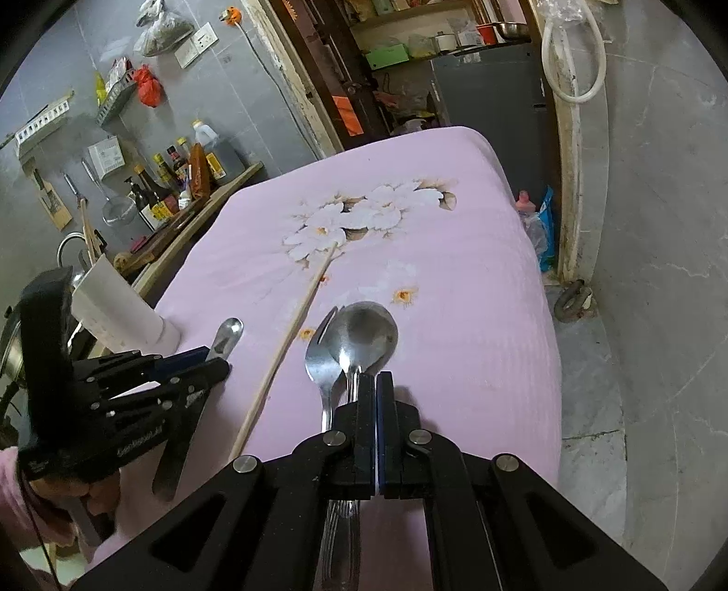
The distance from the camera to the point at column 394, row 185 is 30.1 centimeters.
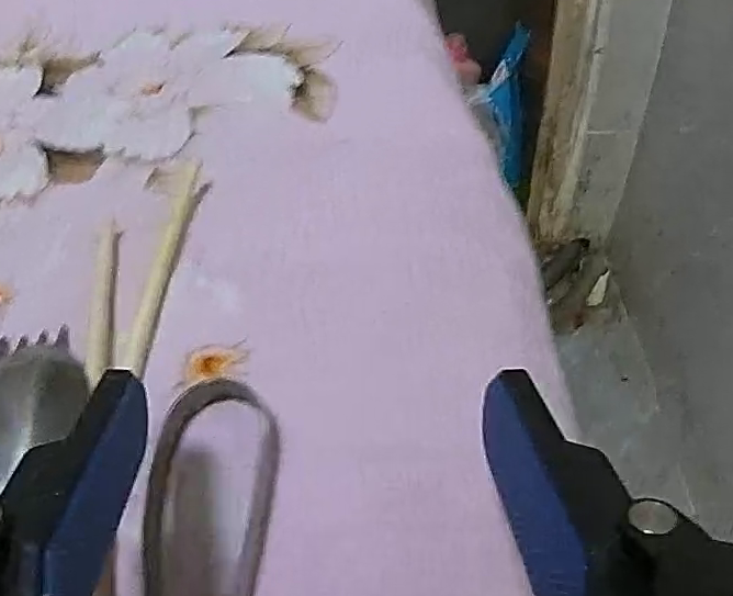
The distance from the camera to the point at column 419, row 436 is 14.6 centimeters.
